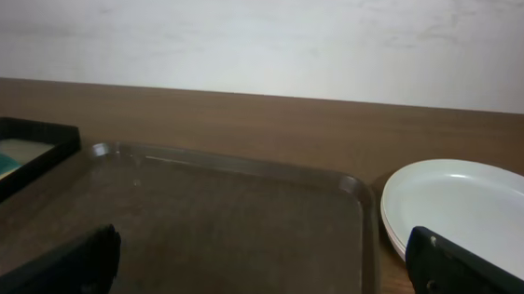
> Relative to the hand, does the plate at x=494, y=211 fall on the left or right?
right
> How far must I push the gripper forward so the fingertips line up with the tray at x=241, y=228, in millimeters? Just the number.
177
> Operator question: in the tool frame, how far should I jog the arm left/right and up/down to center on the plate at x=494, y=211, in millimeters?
right: 256, then down: 148
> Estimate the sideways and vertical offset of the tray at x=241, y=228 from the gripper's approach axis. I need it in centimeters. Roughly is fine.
left: 2, then down: 16
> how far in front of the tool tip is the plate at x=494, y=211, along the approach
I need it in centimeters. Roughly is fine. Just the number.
19
